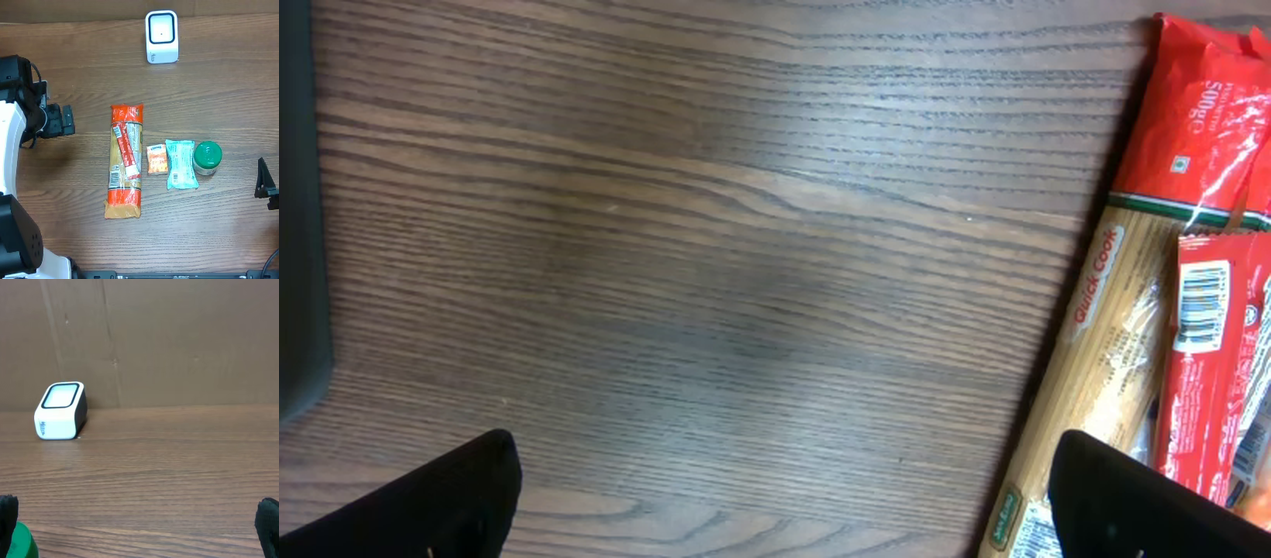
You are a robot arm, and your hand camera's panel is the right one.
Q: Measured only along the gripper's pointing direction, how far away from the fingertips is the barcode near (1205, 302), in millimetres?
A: 82 mm more.
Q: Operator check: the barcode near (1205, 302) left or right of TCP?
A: Right, that's it.
